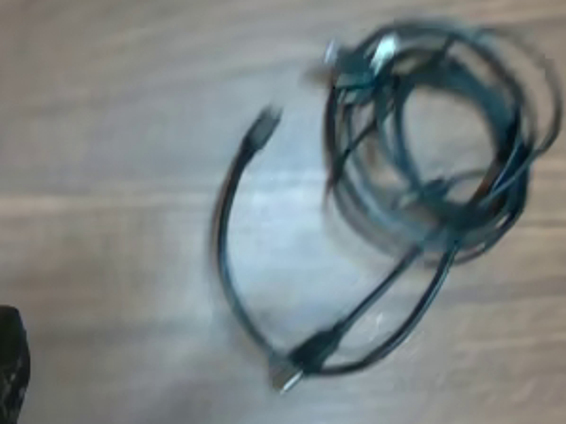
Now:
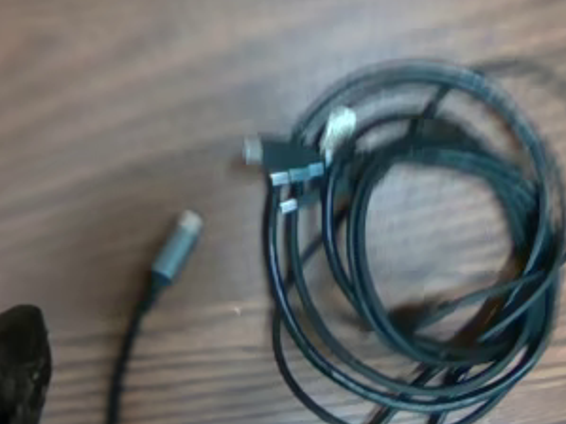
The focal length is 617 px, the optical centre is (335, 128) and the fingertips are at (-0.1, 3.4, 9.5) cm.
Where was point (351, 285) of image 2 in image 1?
[395, 160]
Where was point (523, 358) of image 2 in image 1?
[506, 220]
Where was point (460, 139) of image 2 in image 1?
[464, 74]
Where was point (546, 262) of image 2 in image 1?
[519, 160]
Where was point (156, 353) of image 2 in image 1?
[248, 204]
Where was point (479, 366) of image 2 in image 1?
[475, 230]
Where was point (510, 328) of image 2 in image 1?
[497, 201]
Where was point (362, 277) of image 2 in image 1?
[403, 154]
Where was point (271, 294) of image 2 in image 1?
[331, 165]
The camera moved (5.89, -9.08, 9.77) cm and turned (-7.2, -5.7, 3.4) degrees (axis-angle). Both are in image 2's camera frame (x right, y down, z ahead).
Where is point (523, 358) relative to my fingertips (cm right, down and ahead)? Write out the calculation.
Match in image 1: (506, 220)
Lens distortion: small
With the camera's turn undone = (506, 220) rotated by (7.2, 5.7, -3.4) degrees = (575, 131)
Parallax in y = 131 - 358 = -227 px
Pixels from centre = 131 - 128 = 3 px
Depth = (focal length * move down - pixels from centre * move ahead) / parallax = (617 * (-9.08) - 3 * 9.77) / (-227) = (-5602.36 - 29.31) / (-227) = -5631.67 / (-227) = 24.8 cm
Right of the camera = (x - centre x) * depth / focal length = (523 - 335) * 24.8 / 617 = 7.6 cm
Down from the camera = (y - centre y) * depth / focal length = (358 - 128) * 24.8 / 617 = 9.2 cm
Offset = (right, down, depth) - fingertips = (7.6, 9.2, 24.8) - (-0.1, 3.4, 9.5) = (7.7, 5.8, 15.3) cm
If I closed now, would that point be between the fingertips? no
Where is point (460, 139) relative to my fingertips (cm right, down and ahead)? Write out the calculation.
Match in image 1: (464, 74)
Lens distortion: small
With the camera's turn undone = (464, 74) rotated by (7.2, 5.7, -3.4) degrees = (527, -18)
Parallax in y = -18 - 139 = -157 px
Pixels from centre = -18 - 128 = -146 px
Depth = (focal length * move down - pixels from centre * move ahead) / parallax = (617 * (-9.08) - (-146) * 9.77) / (-157) = (-5602.36 - (-1426.42)) / (-157) = -4175.94 / (-157) = 26.6 cm
Right of the camera = (x - centre x) * depth / focal length = (460 - 335) * 26.6 / 617 = 5.4 cm
Down from the camera = (y - centre y) * depth / focal length = (139 - 128) * 26.6 / 617 = 0.5 cm
Offset = (right, down, depth) - fingertips = (5.4, 0.5, 26.6) - (-0.1, 3.4, 9.5) = (5.5, -2.9, 17.1) cm
If I closed now, would that point be between the fingertips? no
